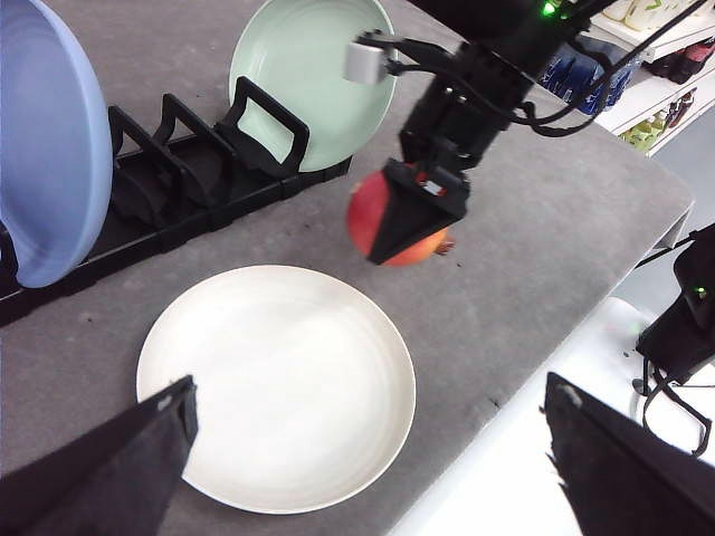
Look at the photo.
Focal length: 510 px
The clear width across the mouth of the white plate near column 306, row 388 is 190 millimetres.
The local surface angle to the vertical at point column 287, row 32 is 26°.
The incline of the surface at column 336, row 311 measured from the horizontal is 28°.
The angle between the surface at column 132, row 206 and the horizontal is 45°.
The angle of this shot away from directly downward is 45°.
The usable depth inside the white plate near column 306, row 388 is 19 millimetres.
